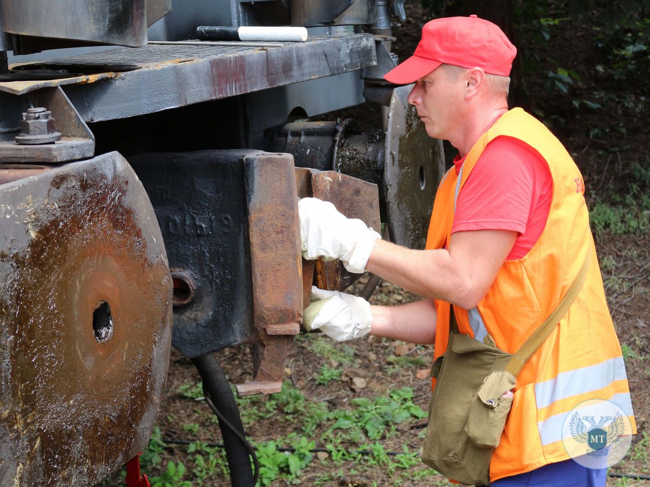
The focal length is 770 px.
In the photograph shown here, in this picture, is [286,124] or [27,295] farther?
[286,124]

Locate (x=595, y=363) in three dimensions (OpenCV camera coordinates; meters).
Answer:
(0.69, 0.31, 1.99)

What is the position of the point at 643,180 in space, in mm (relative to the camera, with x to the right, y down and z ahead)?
(2425, -480, 5883)

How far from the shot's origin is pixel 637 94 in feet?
23.4

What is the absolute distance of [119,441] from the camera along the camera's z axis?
60.2 inches

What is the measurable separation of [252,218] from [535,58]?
4.96 metres

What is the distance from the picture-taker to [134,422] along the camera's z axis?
1.56 meters

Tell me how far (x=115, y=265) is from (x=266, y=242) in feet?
1.37

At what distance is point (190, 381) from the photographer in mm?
4562

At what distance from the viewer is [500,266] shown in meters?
1.88

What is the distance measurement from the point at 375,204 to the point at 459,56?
0.45 meters

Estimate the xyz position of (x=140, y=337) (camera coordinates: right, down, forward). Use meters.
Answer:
(-0.37, 0.19, 1.55)

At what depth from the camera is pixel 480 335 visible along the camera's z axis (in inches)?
79.2

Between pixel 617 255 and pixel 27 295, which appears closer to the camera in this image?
pixel 27 295

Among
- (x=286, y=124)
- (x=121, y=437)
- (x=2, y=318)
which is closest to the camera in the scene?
(x=2, y=318)

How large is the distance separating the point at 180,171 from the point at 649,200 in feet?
15.1

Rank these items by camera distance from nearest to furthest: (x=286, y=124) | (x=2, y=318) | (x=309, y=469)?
(x=2, y=318)
(x=286, y=124)
(x=309, y=469)

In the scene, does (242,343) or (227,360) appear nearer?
(242,343)

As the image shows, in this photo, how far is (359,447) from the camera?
376cm

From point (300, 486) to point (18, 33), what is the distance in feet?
8.40

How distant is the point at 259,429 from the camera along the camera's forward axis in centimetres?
402

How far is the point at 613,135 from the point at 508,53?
5.00 m

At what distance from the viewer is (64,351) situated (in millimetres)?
1328
